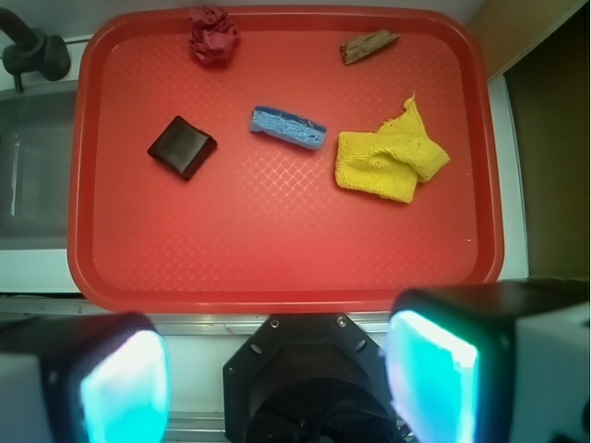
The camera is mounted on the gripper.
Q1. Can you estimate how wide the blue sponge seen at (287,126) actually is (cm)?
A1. ~2.6 cm

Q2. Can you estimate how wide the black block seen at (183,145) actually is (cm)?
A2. ~4.6 cm

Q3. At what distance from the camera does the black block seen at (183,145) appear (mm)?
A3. ~279 mm

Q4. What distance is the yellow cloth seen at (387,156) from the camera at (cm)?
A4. ~28.2 cm

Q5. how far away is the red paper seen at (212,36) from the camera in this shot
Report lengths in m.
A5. ~0.286 m

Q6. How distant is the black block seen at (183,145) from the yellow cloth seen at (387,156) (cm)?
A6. ~19.0 cm

